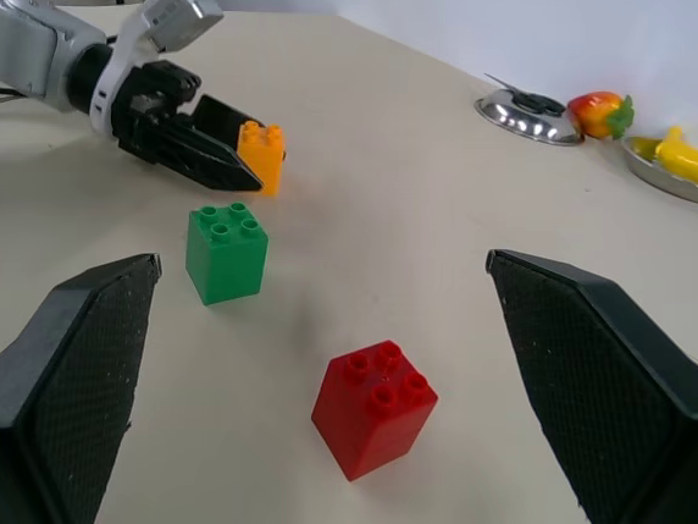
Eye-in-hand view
Question: Sharing only one half of the picture, right or left, which half would mostly show the green cube at (227,253)?
Answer: left

Question: If you pan a magnifier upward starting at the photo's bottom edge, which of the red cube at (375,407) or the green cube at (227,253) does it pass over first?
Answer: the red cube

Question: To help a person at the camera spot the green cube at (227,253), should I tell them it's right or left of the red cube at (375,407)?
Answer: left

Question: If fog creeps into the image from the bottom edge, which of the red cube at (375,407) or the green cube at (227,253) is swallowed first?
Answer: the red cube

